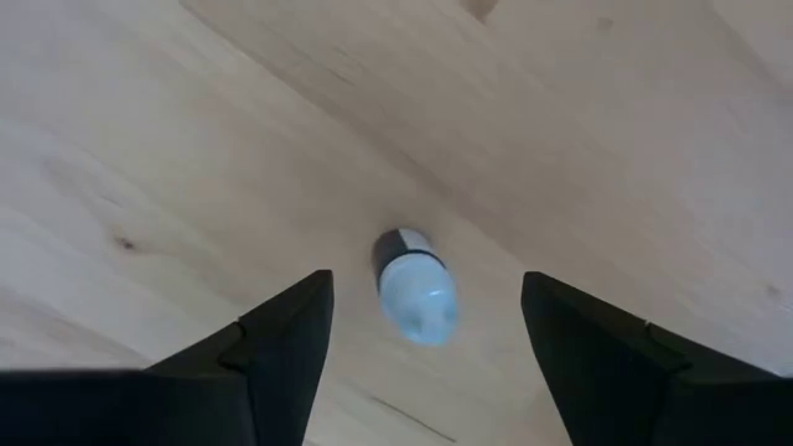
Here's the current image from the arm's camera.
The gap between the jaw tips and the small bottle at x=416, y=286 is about 20 millimeters.
